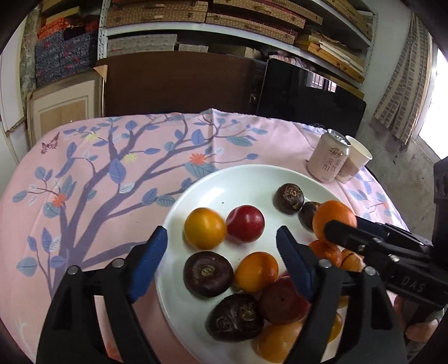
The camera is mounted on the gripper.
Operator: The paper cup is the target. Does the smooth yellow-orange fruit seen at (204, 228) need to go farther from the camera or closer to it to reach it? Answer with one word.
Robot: Farther
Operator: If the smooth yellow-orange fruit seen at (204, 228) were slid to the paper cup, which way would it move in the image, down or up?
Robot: Up
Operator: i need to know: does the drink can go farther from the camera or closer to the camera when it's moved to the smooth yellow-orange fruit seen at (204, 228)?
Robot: Closer
